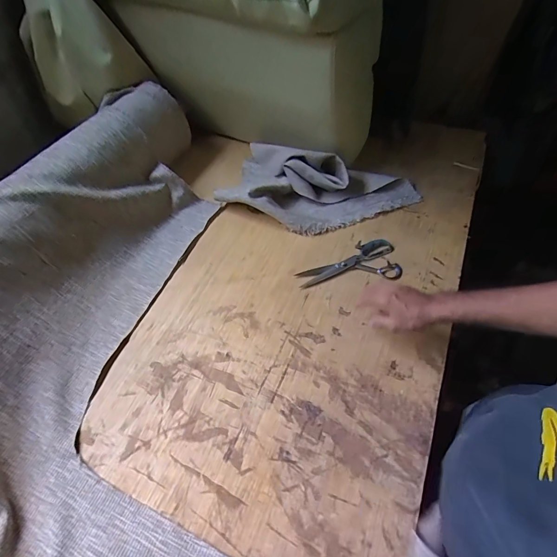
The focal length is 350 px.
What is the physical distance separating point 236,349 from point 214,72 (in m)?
0.678

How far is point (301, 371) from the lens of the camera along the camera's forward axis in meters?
0.691

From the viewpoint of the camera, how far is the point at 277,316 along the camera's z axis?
0.754 metres

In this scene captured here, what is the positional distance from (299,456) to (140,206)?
0.678 metres

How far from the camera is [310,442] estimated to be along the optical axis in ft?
2.022

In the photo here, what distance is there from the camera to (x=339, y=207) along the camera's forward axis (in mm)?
928

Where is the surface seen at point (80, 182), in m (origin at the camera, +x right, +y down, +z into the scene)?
(-0.446, -0.216, 0.790)

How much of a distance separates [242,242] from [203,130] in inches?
19.16

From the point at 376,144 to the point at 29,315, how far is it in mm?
1010

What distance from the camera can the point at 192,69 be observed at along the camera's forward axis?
910mm

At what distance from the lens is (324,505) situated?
562mm

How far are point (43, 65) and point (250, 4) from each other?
2.314 ft

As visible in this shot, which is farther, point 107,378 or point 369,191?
point 369,191

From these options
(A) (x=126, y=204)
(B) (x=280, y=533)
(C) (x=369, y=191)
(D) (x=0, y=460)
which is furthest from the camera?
(C) (x=369, y=191)

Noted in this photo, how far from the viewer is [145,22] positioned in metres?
0.829

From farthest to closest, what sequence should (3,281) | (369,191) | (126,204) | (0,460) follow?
(369,191) → (126,204) → (3,281) → (0,460)

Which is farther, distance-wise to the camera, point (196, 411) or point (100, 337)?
point (100, 337)

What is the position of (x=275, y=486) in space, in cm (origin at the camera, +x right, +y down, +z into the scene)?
(-0.6, 34.4, 58.1)

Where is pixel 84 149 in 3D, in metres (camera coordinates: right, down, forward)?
(-0.442, -0.295, 0.801)

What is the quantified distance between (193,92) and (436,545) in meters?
1.132

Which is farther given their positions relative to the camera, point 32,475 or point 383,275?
point 383,275

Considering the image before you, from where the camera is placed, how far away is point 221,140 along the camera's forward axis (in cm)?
111.3

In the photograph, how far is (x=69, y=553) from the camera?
1.772 feet
